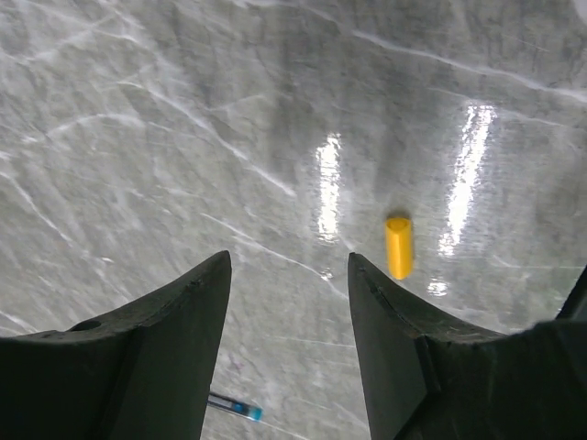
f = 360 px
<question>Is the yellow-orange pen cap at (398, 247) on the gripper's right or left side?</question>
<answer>right</answer>
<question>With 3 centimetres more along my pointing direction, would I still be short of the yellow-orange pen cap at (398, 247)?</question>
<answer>No</answer>
